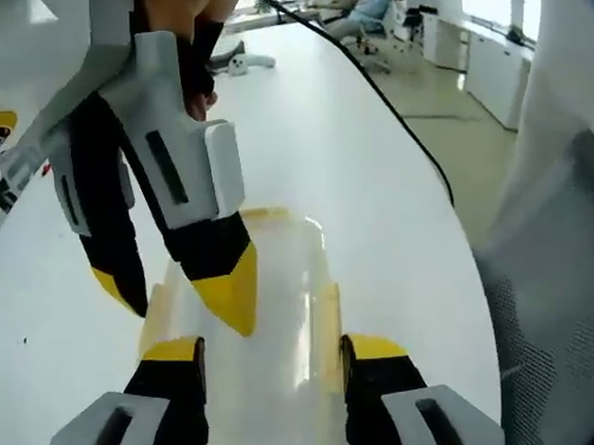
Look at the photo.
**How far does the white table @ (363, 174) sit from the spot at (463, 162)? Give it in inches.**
64.7 inches

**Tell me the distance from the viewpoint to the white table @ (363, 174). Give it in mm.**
294 millimeters

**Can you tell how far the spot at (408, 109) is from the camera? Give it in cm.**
190.2 centimeters

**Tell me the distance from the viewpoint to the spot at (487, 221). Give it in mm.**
1155 millimeters

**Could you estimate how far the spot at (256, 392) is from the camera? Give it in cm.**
16.0 centimeters

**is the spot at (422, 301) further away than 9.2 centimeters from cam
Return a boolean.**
true

